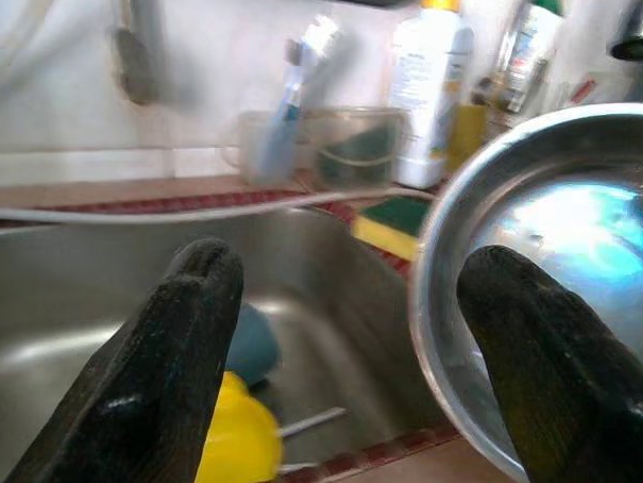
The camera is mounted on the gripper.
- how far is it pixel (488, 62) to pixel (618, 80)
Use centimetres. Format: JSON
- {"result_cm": 23.3}
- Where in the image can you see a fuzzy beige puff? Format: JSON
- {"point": null}
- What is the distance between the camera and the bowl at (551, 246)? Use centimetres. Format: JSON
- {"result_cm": 18.3}
